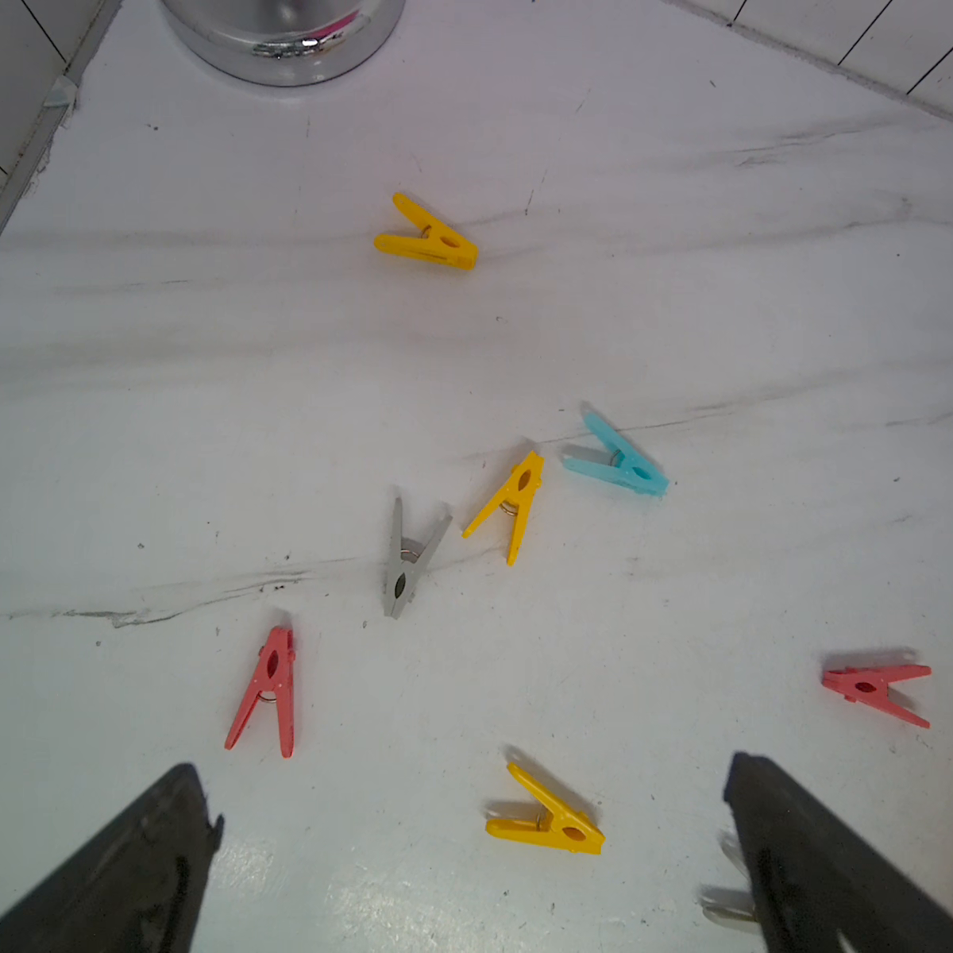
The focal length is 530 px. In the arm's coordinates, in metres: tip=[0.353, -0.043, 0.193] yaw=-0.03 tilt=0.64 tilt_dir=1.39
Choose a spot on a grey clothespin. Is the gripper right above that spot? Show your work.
Grey clothespin: pixel (410, 553)
Spot straight below the gripper: (410, 643)
Offset right in the image: about 0.000 m
Offset up in the image: about 0.043 m
Image right, in the arm's axes = (cos(yaw), sin(yaw)) = (cos(-0.03), sin(-0.03)) = (1.000, -0.030)
Image up, in the arm's axes = (-sin(yaw), cos(yaw)) = (0.030, 1.000)
Move = offset right * image right + offset up * image up = 0.000 * (1.000, -0.030) + 0.043 * (0.030, 1.000) = (0.001, 0.043) m
New position = tip + move = (0.353, -0.043) + (0.001, 0.043) = (0.354, 0.000) m
Length of the move = sqrt(0.001^2 + 0.043^2) = 0.043 m
Lined up (within 0.02 m)? 0.043 >= 0.02, so no
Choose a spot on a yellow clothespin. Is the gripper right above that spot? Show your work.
Yellow clothespin: pixel (437, 246)
Spot straight below the gripper: (410, 643)
Offset right in the image: about 0.013 m
Offset up in the image: about 0.199 m
Image right, in the arm's axes = (cos(yaw), sin(yaw)) = (cos(-0.03), sin(-0.03)) = (1.000, -0.030)
Image up, in the arm's axes = (-sin(yaw), cos(yaw)) = (0.030, 1.000)
Move = offset right * image right + offset up * image up = 0.013 * (1.000, -0.030) + 0.199 * (0.030, 1.000) = (0.019, 0.199) m
New position = tip + move = (0.353, -0.043) + (0.019, 0.199) = (0.372, 0.156) m
Length of the move = sqrt(0.019^2 + 0.199^2) = 0.200 m
Lined up (within 0.02 m)? 0.200 >= 0.02, so no
